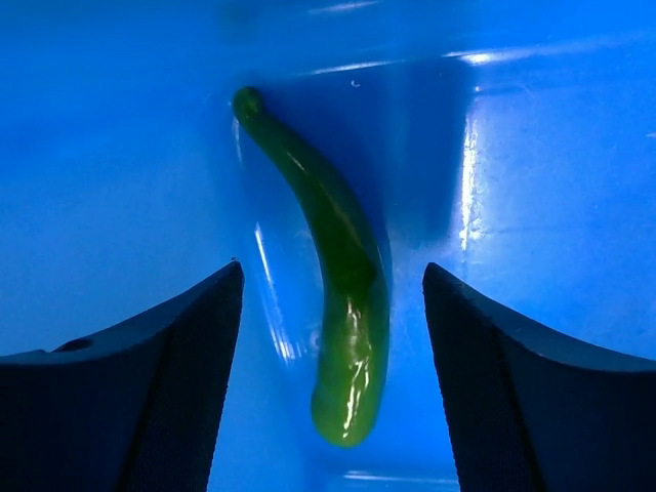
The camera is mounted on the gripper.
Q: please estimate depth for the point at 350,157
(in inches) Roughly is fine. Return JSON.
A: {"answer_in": 6}
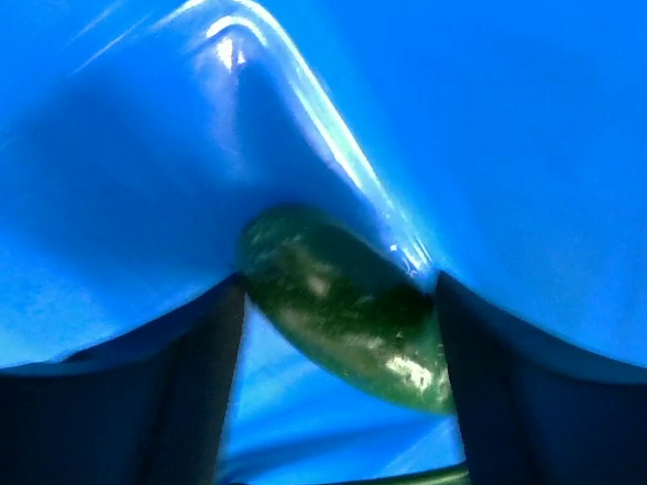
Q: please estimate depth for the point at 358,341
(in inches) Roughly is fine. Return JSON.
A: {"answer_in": 5}
